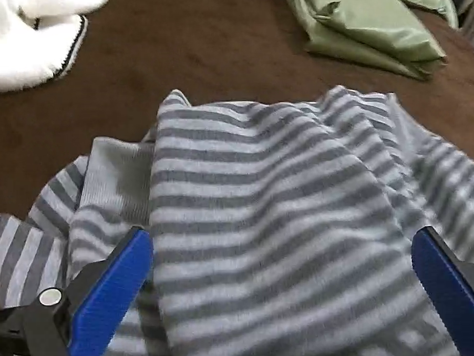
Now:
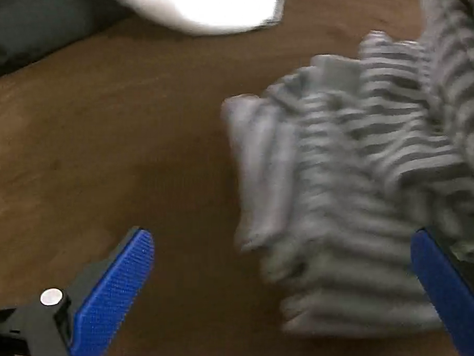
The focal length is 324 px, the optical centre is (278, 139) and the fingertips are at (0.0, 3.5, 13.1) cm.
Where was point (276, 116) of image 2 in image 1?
[41, 247]
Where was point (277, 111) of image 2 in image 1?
[43, 239]
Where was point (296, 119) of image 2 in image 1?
[67, 247]
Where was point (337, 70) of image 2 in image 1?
[117, 163]
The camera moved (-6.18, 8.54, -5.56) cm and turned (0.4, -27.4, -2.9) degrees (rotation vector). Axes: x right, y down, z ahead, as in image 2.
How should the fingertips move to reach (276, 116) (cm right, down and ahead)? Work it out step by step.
In image 1: (41, 247)
Lens distortion: too large to triangulate
Depth: about 25.2 cm
Right of the camera = (x - centre x) * depth / focal length = (276 - 278) * 25.2 / 324 = -0.2 cm
Down from the camera = (y - centre y) * depth / focal length = (116 - 139) * 25.2 / 324 = -1.8 cm
From the fingertips = (right, down, depth) - fingertips = (-0.2, -1.8, 25.2) - (0.0, 3.5, 13.1) = (-0.2, -5.3, 12.1) cm
Would the fingertips close on that exact spot? no
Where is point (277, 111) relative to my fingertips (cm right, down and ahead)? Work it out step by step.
In image 1: (43, 239)
Lens distortion: too large to triangulate
Depth: about 26.2 cm
Right of the camera = (x - centre x) * depth / focal length = (277 - 278) * 26.2 / 324 = -0.1 cm
Down from the camera = (y - centre y) * depth / focal length = (111 - 139) * 26.2 / 324 = -2.3 cm
From the fingertips = (right, down, depth) - fingertips = (-0.1, -2.3, 26.2) - (0.0, 3.5, 13.1) = (-0.1, -5.8, 13.1) cm
Would the fingertips close on that exact spot? no
